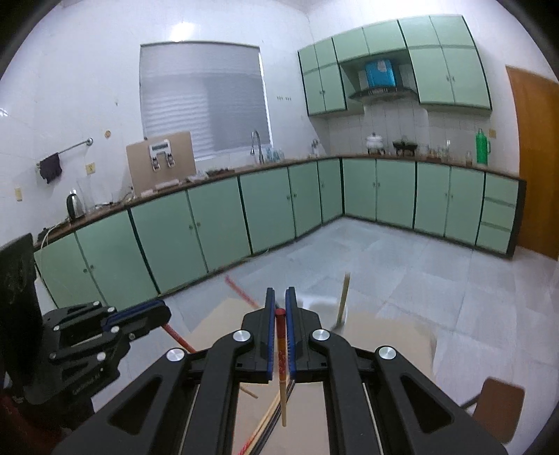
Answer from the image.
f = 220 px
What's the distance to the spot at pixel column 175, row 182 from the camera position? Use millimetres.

1452 millimetres.

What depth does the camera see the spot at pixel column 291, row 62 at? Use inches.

84.2 inches.

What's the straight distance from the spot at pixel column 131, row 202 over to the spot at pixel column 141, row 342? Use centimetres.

89.3 centimetres.

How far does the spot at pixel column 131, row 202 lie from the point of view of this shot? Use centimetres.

113.8 centimetres.

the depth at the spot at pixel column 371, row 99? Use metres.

1.923 metres.

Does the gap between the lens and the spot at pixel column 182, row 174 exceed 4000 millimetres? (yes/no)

No.

